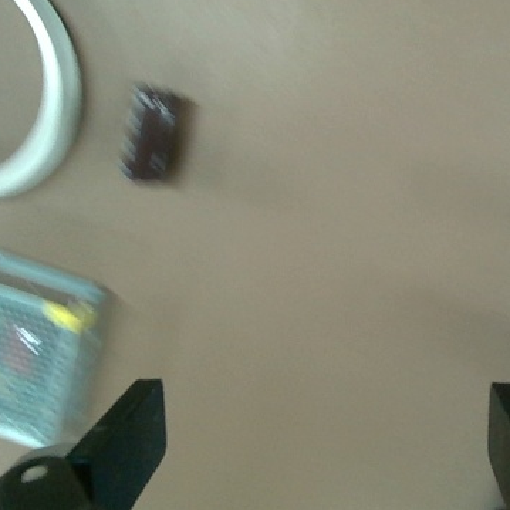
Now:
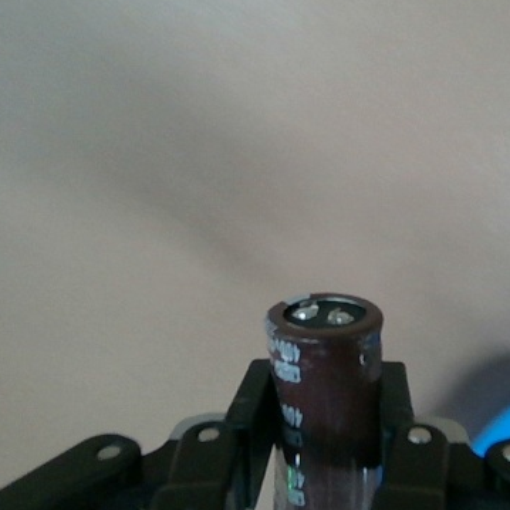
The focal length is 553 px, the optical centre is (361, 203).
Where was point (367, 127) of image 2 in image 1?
[498, 127]
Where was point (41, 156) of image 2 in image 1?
[264, 205]
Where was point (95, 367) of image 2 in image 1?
[330, 352]
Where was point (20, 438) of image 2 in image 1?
[283, 418]
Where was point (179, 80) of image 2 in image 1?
[354, 126]
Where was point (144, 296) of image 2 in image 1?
[357, 290]
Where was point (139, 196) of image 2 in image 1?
[341, 217]
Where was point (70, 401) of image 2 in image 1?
[315, 382]
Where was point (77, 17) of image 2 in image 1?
[272, 100]
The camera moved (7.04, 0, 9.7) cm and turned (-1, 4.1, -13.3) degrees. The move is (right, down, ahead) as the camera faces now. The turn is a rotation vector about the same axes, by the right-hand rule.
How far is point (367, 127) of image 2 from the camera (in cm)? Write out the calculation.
Match in image 1: (498, 127)
Lens distortion: small
Without the rotation = (498, 127) rotated by (1, -4.1, 13.3) degrees = (472, 147)
Disparity in x = 472 - 367 = 105 px
Pixels from centre = 472 - 361 = 111 px
Depth = (focal length · move right - pixels from centre · move ahead) / disparity = (553 · 7.04 - 111 · 9.7) / 105 = (3893.12 - 1076.7) / 105 = 2816.42 / 105 = 26.8 cm
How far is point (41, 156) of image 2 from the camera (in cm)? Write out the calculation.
Match in image 1: (264, 205)
Lens distortion: small
Without the rotation = (264, 205) rotated by (1, -4.1, 13.3) degrees = (226, 168)
Disparity in x = 226 - 41 = 185 px
Pixels from centre = 226 - 361 = -135 px
Depth = (focal length · move right - pixels from centre · move ahead) / disparity = (553 · 7.04 - (-135) · 9.7) / 185 = (3893.12 - (-1309.5)) / 185 = 5202.62 / 185 = 28.1 cm
